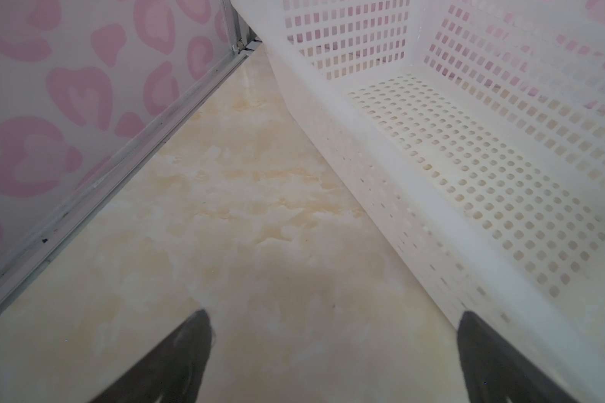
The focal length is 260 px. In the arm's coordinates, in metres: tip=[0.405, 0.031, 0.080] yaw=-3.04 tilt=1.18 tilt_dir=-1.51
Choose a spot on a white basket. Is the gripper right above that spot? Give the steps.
White basket: at (510, 130)
Spot straight below the gripper: (318, 360)
Gap right in the picture ≈ 0.200 m
Gap up in the picture ≈ 0.190 m
Picture right, in the arm's axes = (cos(yaw), sin(yaw)) = (cos(-3.04), sin(-3.04)) = (-0.995, -0.101)
Picture up, in the arm's axes = (-sin(yaw), cos(yaw)) = (0.101, -0.995)
Move = gap right * picture right + gap up * picture up = 0.200 * (-0.995, -0.101) + 0.190 * (0.101, -0.995) = (-0.180, -0.209) m
New position = tip + move = (0.405, 0.031) + (-0.180, -0.209) = (0.225, -0.178) m
Length of the move = sqrt((-0.180)^2 + (-0.209)^2) = 0.276 m
Lined up (within 0.02 m)? 0.276 >= 0.02, so no
